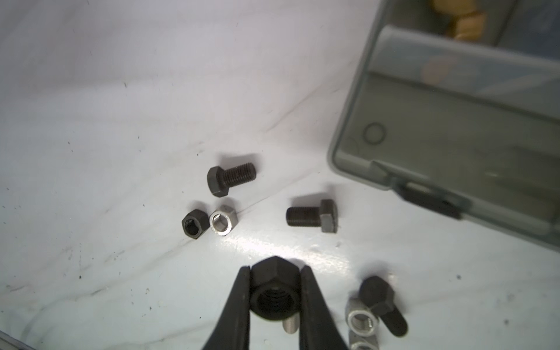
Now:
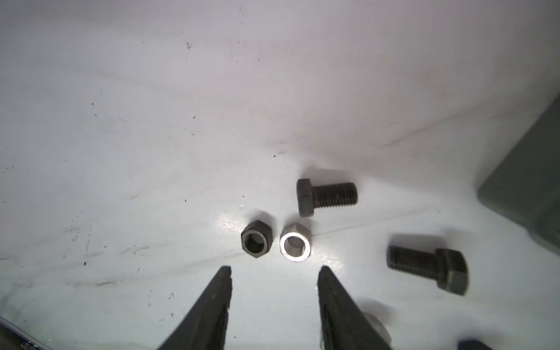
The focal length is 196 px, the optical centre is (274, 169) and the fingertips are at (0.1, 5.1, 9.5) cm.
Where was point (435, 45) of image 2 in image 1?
[284, 45]
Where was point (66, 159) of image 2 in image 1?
[54, 191]
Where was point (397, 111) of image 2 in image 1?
[271, 100]
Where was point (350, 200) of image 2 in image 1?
[247, 176]
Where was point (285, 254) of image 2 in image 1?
[215, 231]
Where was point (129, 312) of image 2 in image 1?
[119, 313]
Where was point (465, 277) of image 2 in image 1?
[332, 217]
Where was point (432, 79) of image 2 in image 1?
[288, 72]
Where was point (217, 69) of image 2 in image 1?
[147, 98]
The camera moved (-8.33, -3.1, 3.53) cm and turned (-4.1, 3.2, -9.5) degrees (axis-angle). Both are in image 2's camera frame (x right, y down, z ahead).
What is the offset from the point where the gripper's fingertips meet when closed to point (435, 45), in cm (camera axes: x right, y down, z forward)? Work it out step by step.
Match in image 1: (284, 45)
Lens distortion: small
Without the rotation = (284, 45) rotated by (4.1, -3.2, 9.5) degrees = (296, 28)
Parallax in x = 296 − 435 = -139 px
Pixels from centre = 296 − 274 = 22 px
Depth = (focal length × move right − pixels from centre × move ahead) / parallax = (196 × (-8.33) − 22 × 3.53) / (-139) = (-1632.68 − 77.66) / (-139) = -1710.34 / (-139) = 12.3 cm
Right of the camera ≈ 10.2 cm
Down from the camera ≈ -7.3 cm
Offset = (right, down, depth) − fingertips = (10.2, -7.3, 12.3) − (0.1, 5.1, 9.5) = (10.1, -12.4, 2.8) cm
Between the fingers? no
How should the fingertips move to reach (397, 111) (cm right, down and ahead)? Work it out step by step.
Match in image 1: (271, 100)
Lens distortion: small
Without the rotation = (271, 100) rotated by (4.1, -3.2, 9.5) degrees = (273, 83)
Parallax in x = 273 − 397 = -124 px
Pixels from centre = 273 − 274 = -1 px
Depth = (focal length × move right − pixels from centre × move ahead) / parallax = (196 × (-8.33) − (-1) × 3.53) / (-124) = (-1632.68 − (-3.53)) / (-124) = -1629.15 / (-124) = 13.1 cm
Right of the camera ≈ 8.3 cm
Down from the camera ≈ -3.6 cm
Offset = (right, down, depth) − fingertips = (8.3, -3.6, 13.1) − (0.1, 5.1, 9.5) = (8.2, -8.7, 3.6) cm
Between the fingers? no
